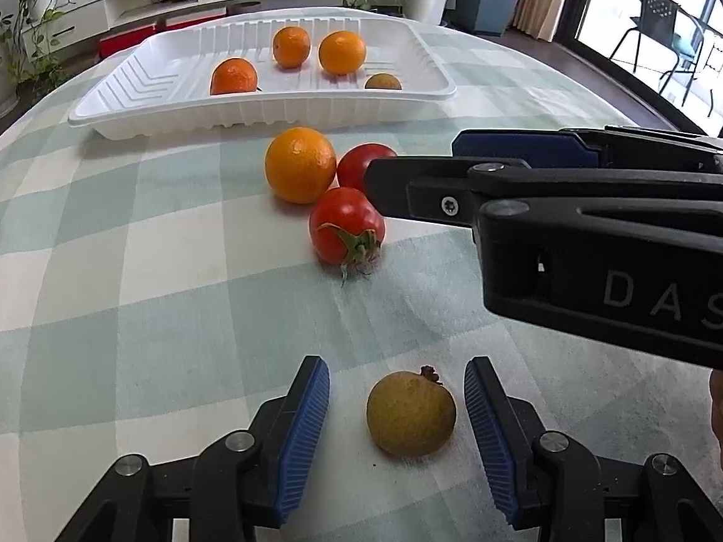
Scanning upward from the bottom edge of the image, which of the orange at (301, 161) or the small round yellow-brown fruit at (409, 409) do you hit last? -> the orange
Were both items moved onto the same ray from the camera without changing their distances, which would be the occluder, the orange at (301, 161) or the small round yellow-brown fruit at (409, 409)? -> the small round yellow-brown fruit
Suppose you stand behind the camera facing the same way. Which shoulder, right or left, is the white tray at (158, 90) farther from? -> right
